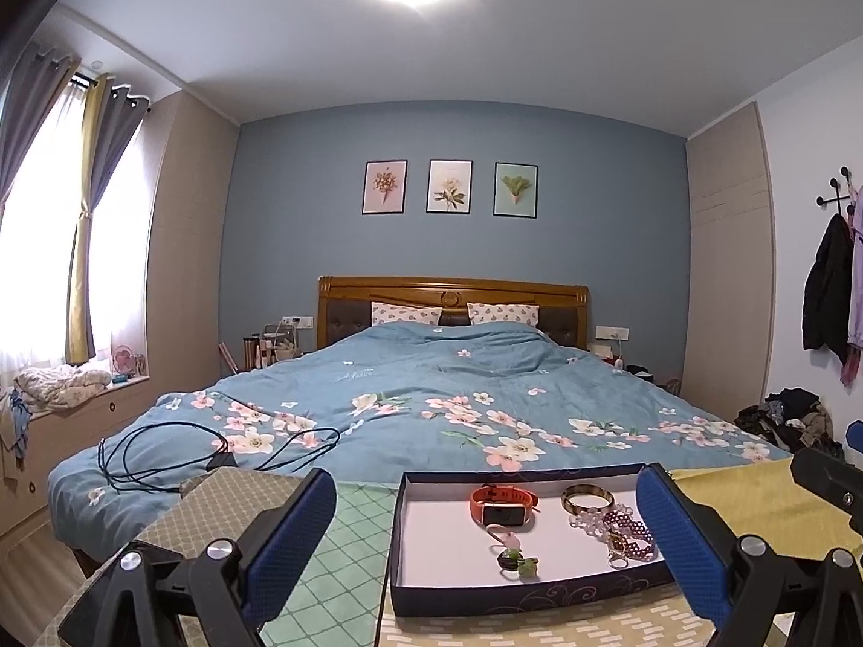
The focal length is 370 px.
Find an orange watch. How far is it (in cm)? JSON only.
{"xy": [486, 509], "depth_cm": 33.8}
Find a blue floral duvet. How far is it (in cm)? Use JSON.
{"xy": [409, 395], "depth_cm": 94.2}
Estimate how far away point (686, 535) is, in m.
0.076
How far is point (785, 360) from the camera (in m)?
1.519
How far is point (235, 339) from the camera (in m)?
2.363
